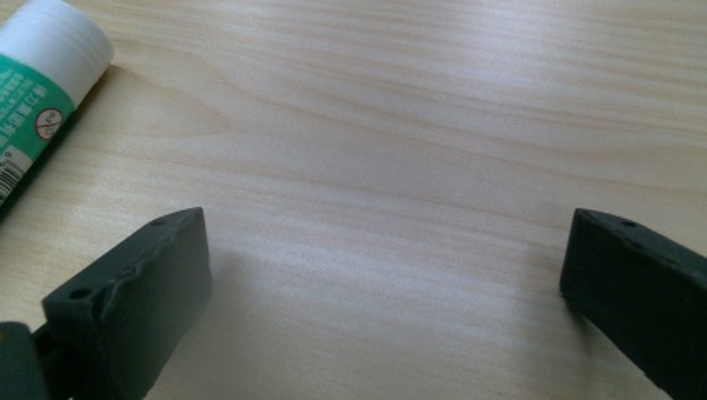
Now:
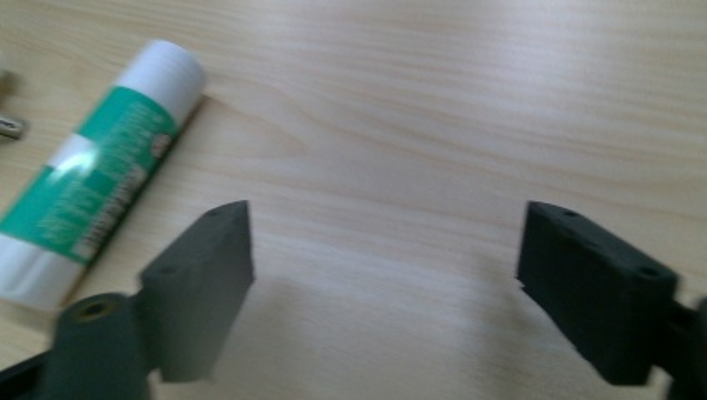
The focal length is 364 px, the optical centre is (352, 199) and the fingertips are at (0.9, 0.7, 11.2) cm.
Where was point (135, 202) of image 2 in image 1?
[22, 193]
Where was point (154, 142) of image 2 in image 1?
[40, 120]
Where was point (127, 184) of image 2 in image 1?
[6, 171]
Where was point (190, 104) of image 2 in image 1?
[94, 75]
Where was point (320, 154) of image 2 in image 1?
[249, 130]
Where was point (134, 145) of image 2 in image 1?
[6, 123]
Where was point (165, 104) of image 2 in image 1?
[52, 73]
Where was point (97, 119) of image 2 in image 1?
out of view
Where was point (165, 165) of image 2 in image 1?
[61, 149]
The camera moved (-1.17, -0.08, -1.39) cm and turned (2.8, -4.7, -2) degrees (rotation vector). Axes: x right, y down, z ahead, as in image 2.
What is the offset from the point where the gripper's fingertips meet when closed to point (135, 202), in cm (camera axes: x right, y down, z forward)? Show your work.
Match in image 1: (22, 193)
Lens distortion: small
Without the rotation = (22, 193) rotated by (-2.8, 4.7, 2) degrees = (73, 200)
Shift in x = 73 - 135 = -62 px
Pixels from centre = 73 - 352 = -279 px
Depth = (focal length * move right - pixels from centre * move ahead) / shift = (364 * (-1.17) - (-279) * (-1.39)) / (-62) = (-425.88 - 387.81) / (-62) = -813.69 / (-62) = 13.1 cm
Right of the camera = (x - centre x) * depth / focal length = (135 - 352) * 13.1 / 364 = -7.8 cm
Down from the camera = (y - centre y) * depth / focal length = (202 - 199) * 13.1 / 364 = 0.1 cm
Offset = (right, down, depth) - fingertips = (-7.8, 0.1, 13.1) - (0.9, 0.7, 11.2) = (-8.7, -0.6, 1.9) cm
Between the fingers? no
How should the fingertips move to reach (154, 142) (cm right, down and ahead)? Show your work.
Match in image 1: (40, 120)
Lens distortion: small
Without the rotation = (40, 120) rotated by (-2.8, 4.7, 2) degrees = (93, 133)
Shift in x = 93 - 154 = -61 px
Pixels from centre = 93 - 352 = -259 px
Depth = (focal length * move right - pixels from centre * move ahead) / shift = (364 * (-1.17) - (-259) * (-1.39)) / (-61) = (-425.88 - 360.01) / (-61) = -785.89 / (-61) = 12.9 cm
Right of the camera = (x - centre x) * depth / focal length = (154 - 352) * 12.9 / 364 = -7.0 cm
Down from the camera = (y - centre y) * depth / focal length = (142 - 199) * 12.9 / 364 = -2.0 cm
Offset = (right, down, depth) - fingertips = (-7.0, -2.0, 12.9) - (0.9, 0.7, 11.2) = (-7.9, -2.7, 1.7) cm
Between the fingers? no
